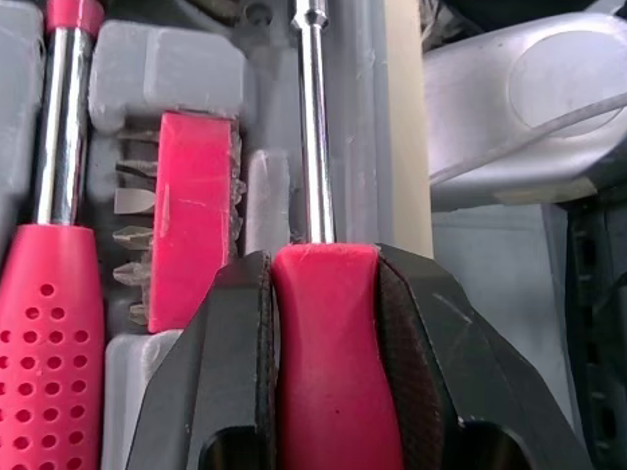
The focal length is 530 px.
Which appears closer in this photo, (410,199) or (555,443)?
(555,443)

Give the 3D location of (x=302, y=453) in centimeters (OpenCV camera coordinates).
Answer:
(-0.2, 3.1, 7.6)

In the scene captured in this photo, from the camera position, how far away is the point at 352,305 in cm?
8.6

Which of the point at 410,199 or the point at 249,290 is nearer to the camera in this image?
the point at 249,290

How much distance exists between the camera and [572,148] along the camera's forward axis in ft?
0.878

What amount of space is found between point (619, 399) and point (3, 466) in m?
0.297

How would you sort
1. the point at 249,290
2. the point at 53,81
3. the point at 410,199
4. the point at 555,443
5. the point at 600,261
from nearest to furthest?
the point at 555,443 < the point at 249,290 < the point at 53,81 < the point at 410,199 < the point at 600,261

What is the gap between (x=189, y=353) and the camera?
0.228 feet

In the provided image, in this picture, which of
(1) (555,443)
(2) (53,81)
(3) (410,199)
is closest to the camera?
(1) (555,443)

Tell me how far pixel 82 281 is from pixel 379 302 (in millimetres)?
59

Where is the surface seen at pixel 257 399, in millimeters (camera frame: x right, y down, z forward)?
(-6, 19, 62)

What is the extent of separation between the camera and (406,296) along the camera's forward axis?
80mm

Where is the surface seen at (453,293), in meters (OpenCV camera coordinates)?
(0.020, 0.008, 0.079)

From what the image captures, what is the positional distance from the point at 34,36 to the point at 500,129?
0.231 meters

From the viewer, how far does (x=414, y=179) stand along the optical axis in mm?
148

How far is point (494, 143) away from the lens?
279 millimetres

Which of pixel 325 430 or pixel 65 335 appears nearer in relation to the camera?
pixel 325 430

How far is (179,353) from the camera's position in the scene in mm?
70

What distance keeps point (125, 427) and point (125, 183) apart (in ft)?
0.165

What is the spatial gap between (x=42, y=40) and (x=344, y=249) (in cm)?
8.1

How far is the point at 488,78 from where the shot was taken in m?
0.287

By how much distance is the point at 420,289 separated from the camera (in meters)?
0.080

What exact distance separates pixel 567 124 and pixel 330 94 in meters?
0.181
